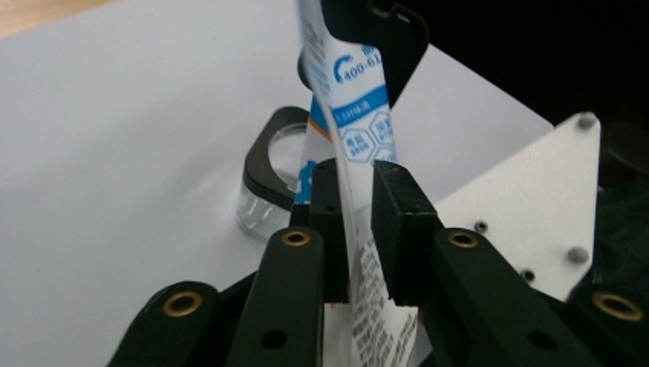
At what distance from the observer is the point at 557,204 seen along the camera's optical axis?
0.116 meters

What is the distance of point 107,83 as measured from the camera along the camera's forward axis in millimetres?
301

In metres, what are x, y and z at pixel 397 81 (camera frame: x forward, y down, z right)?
(0.218, -0.067, 0.048)

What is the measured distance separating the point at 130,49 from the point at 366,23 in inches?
10.11

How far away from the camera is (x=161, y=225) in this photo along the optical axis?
248 mm

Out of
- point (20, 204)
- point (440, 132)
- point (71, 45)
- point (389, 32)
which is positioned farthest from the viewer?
point (440, 132)

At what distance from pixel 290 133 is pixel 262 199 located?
5.0 centimetres

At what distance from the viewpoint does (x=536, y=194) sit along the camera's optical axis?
11.9cm

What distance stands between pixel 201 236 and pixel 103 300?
0.072 m

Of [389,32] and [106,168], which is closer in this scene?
[389,32]

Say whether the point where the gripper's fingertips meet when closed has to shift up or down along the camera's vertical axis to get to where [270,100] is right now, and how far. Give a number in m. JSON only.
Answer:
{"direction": "up", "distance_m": 0.089}

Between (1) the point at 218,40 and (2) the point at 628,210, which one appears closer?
(2) the point at 628,210

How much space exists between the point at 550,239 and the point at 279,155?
0.497 feet

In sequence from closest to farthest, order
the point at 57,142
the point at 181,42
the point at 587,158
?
the point at 587,158 → the point at 57,142 → the point at 181,42

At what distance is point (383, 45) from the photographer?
0.207 meters

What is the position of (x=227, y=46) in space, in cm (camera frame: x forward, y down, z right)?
(37.2, -15.4, -10.9)

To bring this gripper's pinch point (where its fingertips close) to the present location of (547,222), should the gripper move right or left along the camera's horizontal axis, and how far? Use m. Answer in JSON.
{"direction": "right", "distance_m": 0.068}

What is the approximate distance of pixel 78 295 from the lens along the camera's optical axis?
21.0cm

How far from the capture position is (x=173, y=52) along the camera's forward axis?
0.344m

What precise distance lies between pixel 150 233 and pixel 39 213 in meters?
0.074

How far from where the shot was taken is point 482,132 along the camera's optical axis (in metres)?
0.423

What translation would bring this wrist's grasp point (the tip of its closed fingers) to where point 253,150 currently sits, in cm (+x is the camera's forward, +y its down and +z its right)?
(9.7, -2.3, -5.4)

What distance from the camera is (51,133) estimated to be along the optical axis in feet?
0.856

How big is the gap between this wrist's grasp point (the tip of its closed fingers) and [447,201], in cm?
4.2

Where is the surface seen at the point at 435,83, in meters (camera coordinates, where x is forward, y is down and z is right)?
(0.449, -0.136, 0.150)

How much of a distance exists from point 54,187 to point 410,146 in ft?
1.064

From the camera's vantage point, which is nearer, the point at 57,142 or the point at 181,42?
the point at 57,142
